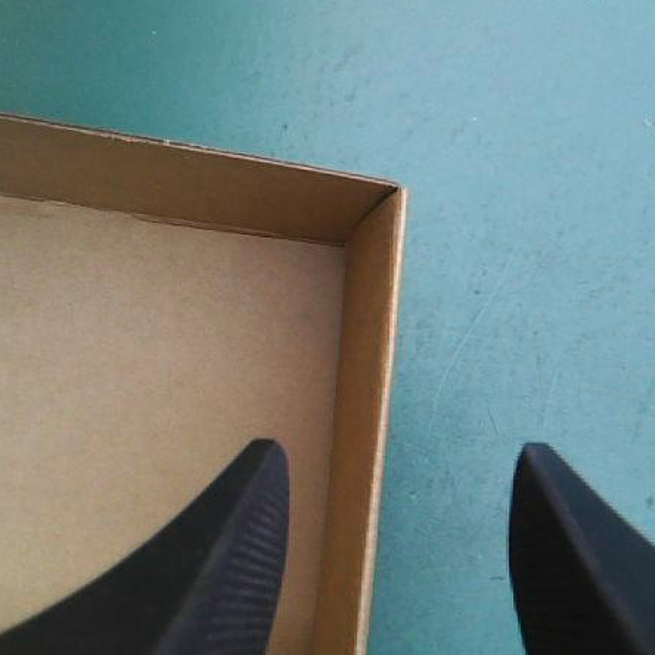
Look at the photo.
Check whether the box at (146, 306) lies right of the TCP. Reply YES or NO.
NO
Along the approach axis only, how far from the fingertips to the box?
Estimated 17.7 cm.
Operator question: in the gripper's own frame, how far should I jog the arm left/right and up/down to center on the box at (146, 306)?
It's 10.3 cm left and 3.5 cm down.
